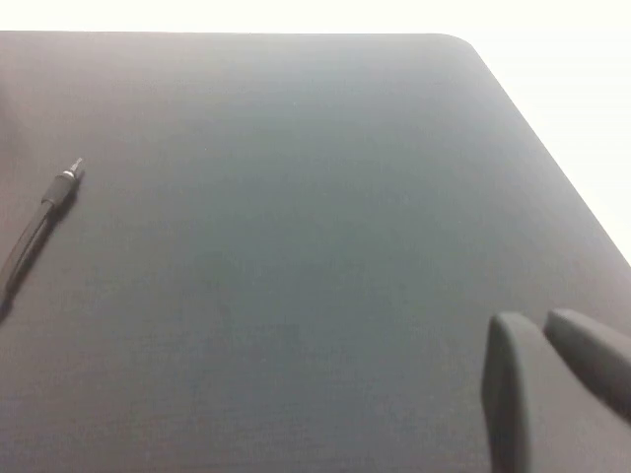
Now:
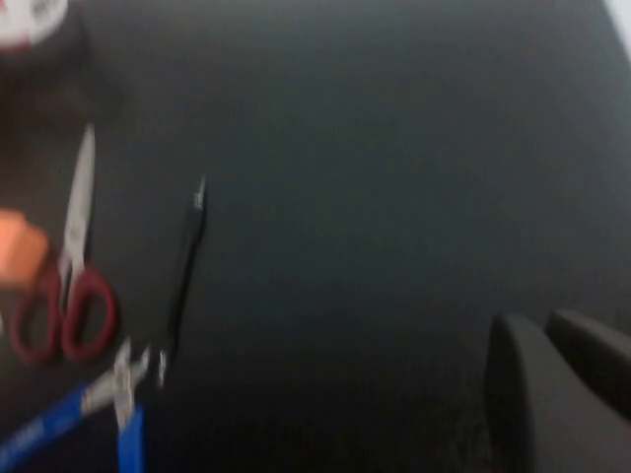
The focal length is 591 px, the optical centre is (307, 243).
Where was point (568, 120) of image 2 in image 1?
[458, 135]
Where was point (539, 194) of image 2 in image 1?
[436, 180]
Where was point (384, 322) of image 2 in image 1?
[273, 269]
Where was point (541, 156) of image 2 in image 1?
[436, 155]
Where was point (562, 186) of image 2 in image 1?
[458, 176]
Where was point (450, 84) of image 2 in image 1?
[346, 106]
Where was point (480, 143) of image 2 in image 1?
[376, 143]
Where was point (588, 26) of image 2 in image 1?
[469, 83]
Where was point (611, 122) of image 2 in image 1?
[499, 138]
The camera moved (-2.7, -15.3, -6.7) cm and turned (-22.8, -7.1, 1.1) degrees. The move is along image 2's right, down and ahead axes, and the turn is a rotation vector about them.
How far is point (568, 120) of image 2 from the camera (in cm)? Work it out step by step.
Same point in image 1: (458, 135)
Lens distortion: small
With the camera's turn undone = (458, 135) rotated by (22.8, 7.1, -1.1) degrees = (571, -161)
Disparity in y = -161 - 120 = -281 px
Pixels from centre = -161 - 243 = -404 px
Depth = (focal length · move down - pixels from centre · move ahead) / disparity = (591 · (-15.3) - (-404) · (-6.7)) / (-281) = (-9042.3 - 2706.8) / (-281) = -11749.1 / (-281) = 41.8 cm
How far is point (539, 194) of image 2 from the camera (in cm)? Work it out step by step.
Same point in image 1: (436, 180)
Lens distortion: small
With the camera's turn undone = (436, 180) rotated by (22.8, 7.1, -1.1) degrees = (536, -96)
Disparity in y = -96 - 194 = -290 px
Pixels from centre = -96 - 243 = -339 px
Depth = (focal length · move down - pixels from centre · move ahead) / disparity = (591 · (-15.3) - (-339) · (-6.7)) / (-290) = (-9042.3 - 2271.3) / (-290) = -11313.6 / (-290) = 39.0 cm
